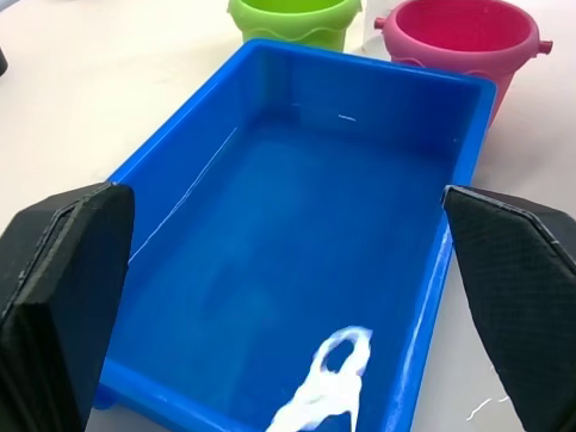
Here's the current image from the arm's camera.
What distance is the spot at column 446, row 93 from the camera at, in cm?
33.5 cm

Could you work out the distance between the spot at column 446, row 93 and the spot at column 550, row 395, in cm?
29.8 cm

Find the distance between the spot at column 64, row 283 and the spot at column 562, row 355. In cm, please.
6.9 cm

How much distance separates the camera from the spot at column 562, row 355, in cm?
6.6 cm

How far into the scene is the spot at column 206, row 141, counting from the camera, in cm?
33.9 cm

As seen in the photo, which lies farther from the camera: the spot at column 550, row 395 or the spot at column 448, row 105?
the spot at column 448, row 105

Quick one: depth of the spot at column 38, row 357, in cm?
5.9 cm

